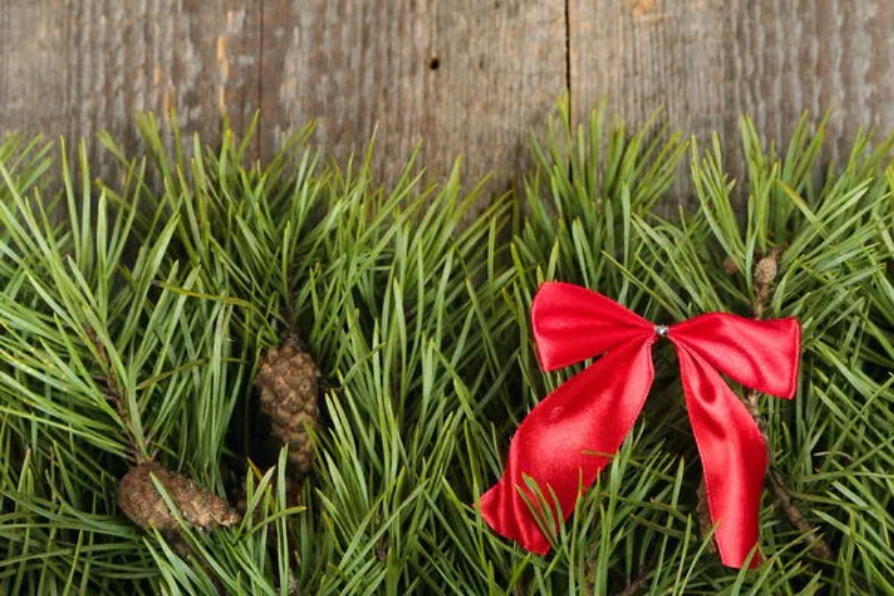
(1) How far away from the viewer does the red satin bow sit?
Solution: Maybe 521 mm.
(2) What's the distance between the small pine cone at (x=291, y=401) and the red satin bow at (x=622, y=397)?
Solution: Close to 112 mm.
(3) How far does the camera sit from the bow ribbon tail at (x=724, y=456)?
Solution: It's about 512 mm away.
